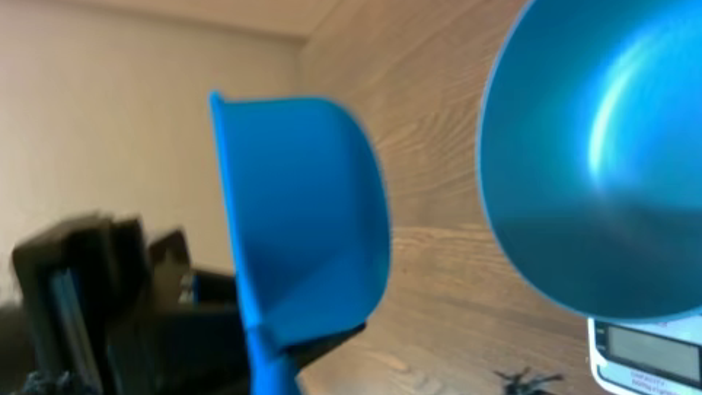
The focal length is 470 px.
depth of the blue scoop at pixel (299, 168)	12.6 cm
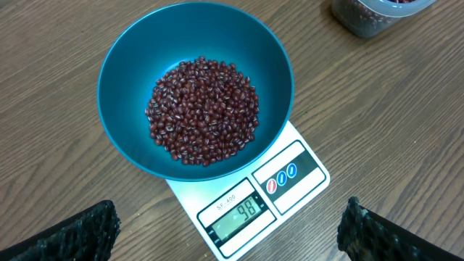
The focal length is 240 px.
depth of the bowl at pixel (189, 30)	24.3 cm
